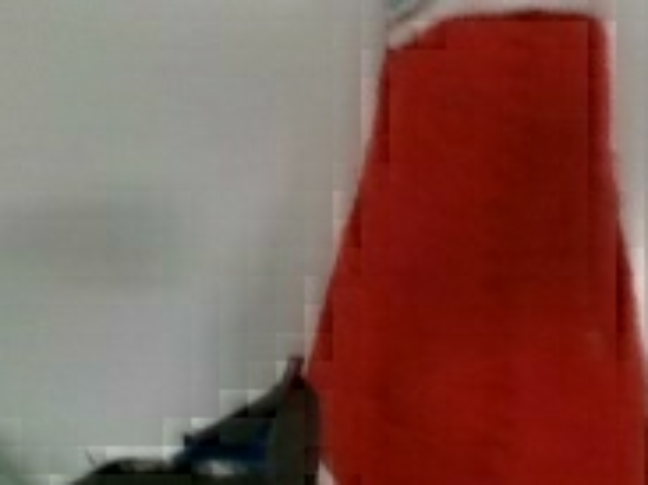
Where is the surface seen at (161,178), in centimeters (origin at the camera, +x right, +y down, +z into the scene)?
(-3.1, -1.2, 20.9)

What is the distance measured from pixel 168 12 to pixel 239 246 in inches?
1.85

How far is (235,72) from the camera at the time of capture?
0.21 metres

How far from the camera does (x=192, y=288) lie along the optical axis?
210mm

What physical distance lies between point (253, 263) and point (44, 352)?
43mm

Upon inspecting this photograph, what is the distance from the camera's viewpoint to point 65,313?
0.21 meters

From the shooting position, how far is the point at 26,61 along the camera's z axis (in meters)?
0.21

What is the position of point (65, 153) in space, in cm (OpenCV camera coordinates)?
(-4.9, -1.7, 20.9)

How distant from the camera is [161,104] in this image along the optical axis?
210 mm

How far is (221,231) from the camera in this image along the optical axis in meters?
0.21

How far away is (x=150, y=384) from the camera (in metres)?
0.21

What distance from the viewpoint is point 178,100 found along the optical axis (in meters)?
0.21

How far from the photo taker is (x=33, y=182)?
20.8cm

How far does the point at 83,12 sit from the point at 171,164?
3.4 cm

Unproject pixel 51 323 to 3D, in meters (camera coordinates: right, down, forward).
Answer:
(-0.052, 0.015, 0.210)
